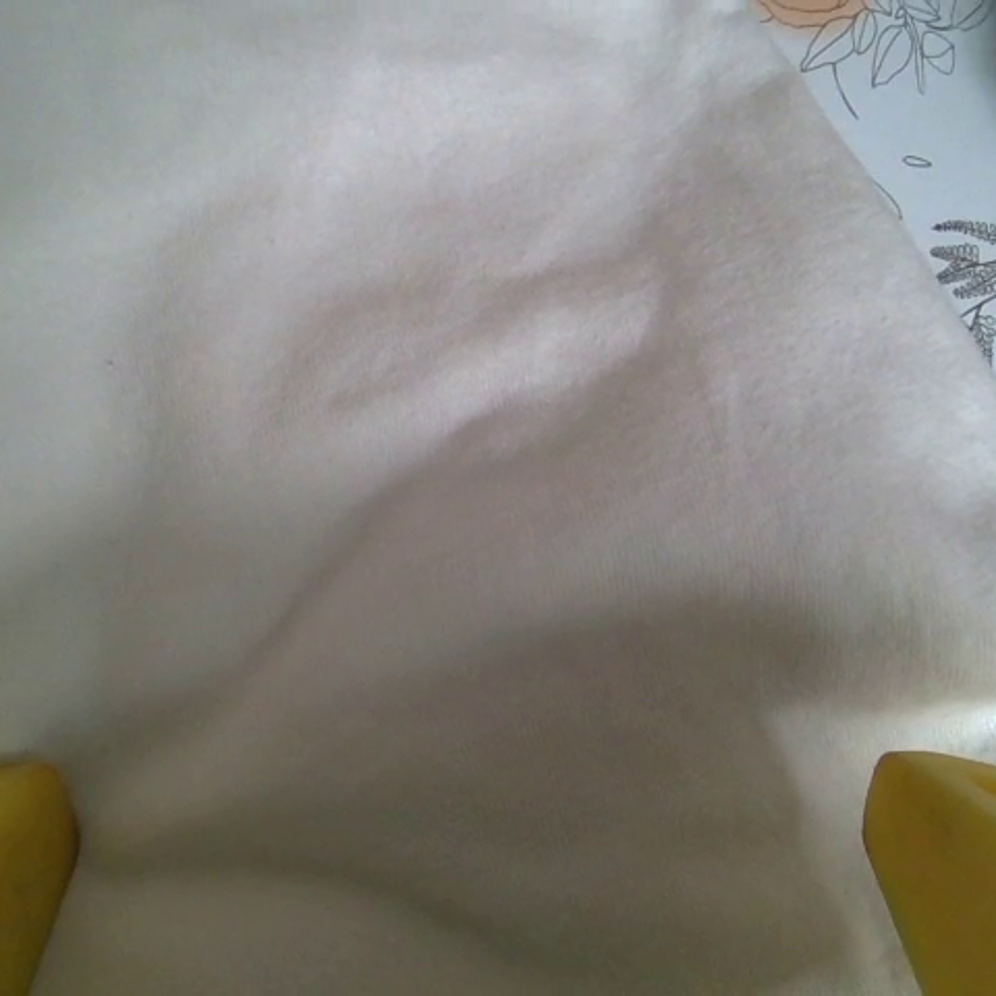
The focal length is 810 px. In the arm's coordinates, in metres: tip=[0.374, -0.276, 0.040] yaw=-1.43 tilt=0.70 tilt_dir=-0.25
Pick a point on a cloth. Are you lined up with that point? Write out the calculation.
Cloth: at (384, 434)
Going straight down, the gripper lands at: (414, 768)
Gap right in the picture ≈ -0.005 m
Gap up in the picture ≈ 0.048 m
Picture right, in the arm's axes = (cos(yaw), sin(yaw)) = (cos(-1.43), sin(-1.43)) = (0.140, -0.990)
Picture up, in the arm's axes = (-sin(yaw), cos(yaw)) = (0.990, 0.140)
Move = gap right × picture right + gap up × picture up = -0.005 × (0.140, -0.990) + 0.048 × (0.990, 0.140) = (0.047, 0.012) m
New position = tip + move = (0.374, -0.276) + (0.047, 0.012) = (0.421, -0.264) m
Length of the move = √(0.047² + 0.012²) = 0.049 m
Lined up (within 0.02 m)? 0.049 ≥ 0.02, so no
